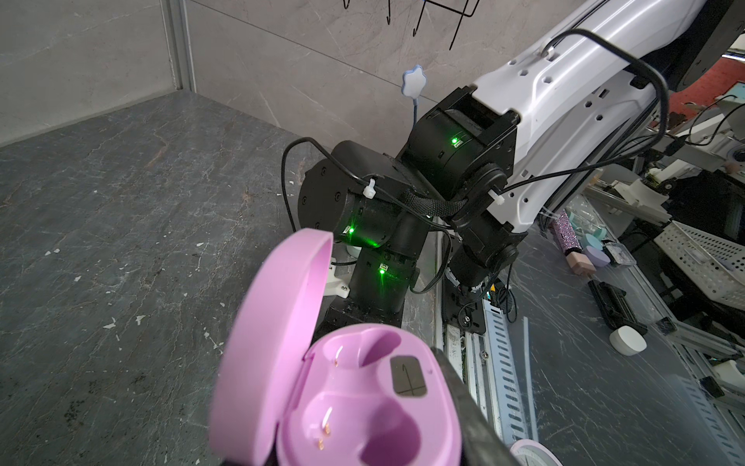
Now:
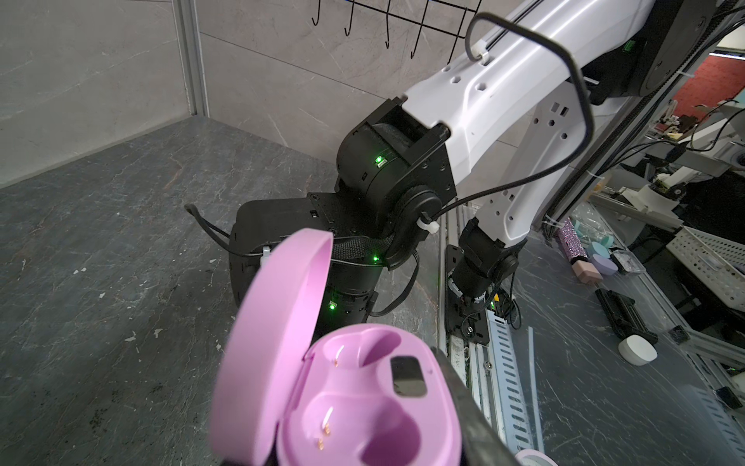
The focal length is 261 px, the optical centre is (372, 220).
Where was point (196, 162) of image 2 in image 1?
[182, 140]
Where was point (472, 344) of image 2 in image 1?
[468, 333]
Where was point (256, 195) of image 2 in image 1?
[246, 176]
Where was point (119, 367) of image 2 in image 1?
[97, 355]
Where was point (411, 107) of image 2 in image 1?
moved
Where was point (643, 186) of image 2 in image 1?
[634, 180]
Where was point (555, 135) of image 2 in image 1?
moved
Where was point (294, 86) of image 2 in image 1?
[288, 63]
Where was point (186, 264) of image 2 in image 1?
[171, 247]
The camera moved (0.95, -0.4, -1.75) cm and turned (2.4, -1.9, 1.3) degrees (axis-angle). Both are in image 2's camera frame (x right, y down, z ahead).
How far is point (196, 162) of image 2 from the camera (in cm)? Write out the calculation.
Match in image 1: (182, 140)
Lens distortion: small
Corrected for the turn = (182, 140) rotated by (-2.4, 1.9, -1.3) degrees = (195, 158)
Parallax in y = 158 − 162 = -4 px, too small to triangulate
Estimated depth ≈ 56.4 cm
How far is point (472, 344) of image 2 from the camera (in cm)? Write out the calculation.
Match in image 1: (468, 333)
Lens distortion: small, but non-square pixels can throw off triangulation
Estimated depth ≈ 41.2 cm
